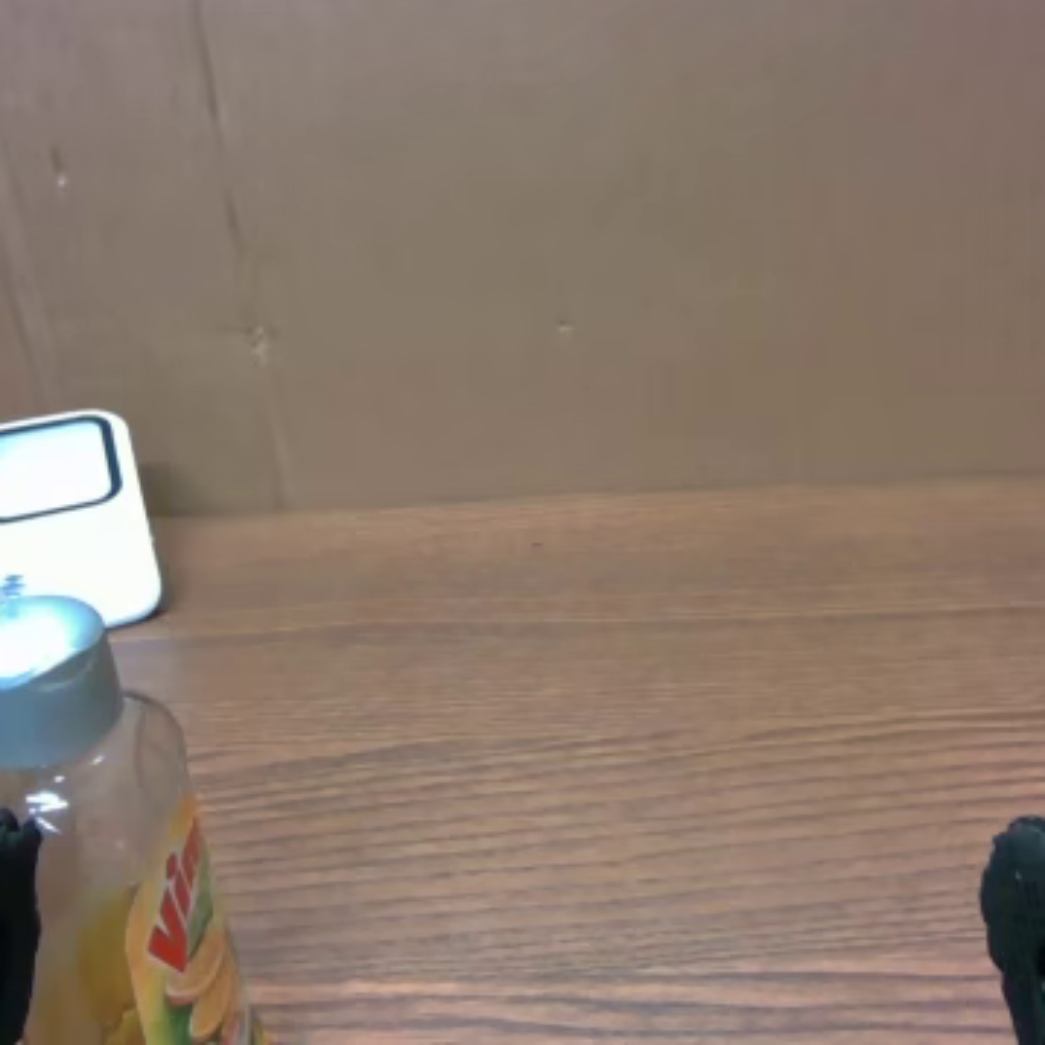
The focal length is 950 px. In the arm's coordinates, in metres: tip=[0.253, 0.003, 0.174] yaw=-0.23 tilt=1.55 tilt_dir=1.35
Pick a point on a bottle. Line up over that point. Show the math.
Bottle: at (80, 748)
Spot straight below the gripper: below the image
Gap right in the image ≈ -0.095 m
Gap up in the image ≈ 0.078 m
Image right, in the arm's axes = (cos(yaw), sin(yaw)) = (cos(-0.23), sin(-0.23)) = (0.974, -0.228)
Image up, in the arm's axes = (-sin(yaw), cos(yaw)) = (0.228, 0.974)
Move = gap right × image right + gap up × image up = -0.095 × (0.974, -0.228) + 0.078 × (0.228, 0.974) = (-0.075, 0.098) m
New position = tip + move = (0.253, 0.003) + (-0.075, 0.098) = (0.178, 0.101) m
Distance to move = √((-0.075)² + 0.098²) = 0.123 m
Lined up before moving (within 0.02 m)? 0.123 ≥ 0.02, so no
